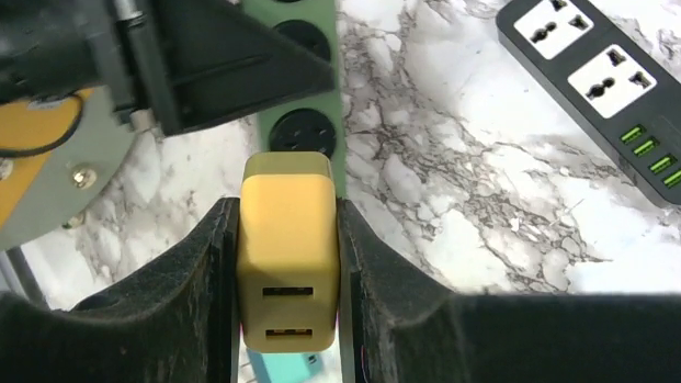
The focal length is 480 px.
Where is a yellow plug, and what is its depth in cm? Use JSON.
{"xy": [286, 244], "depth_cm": 11.4}
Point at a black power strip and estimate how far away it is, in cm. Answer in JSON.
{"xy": [668, 141], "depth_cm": 26.4}
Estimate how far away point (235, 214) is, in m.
0.127
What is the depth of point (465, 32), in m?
0.355
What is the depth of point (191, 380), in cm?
6.9
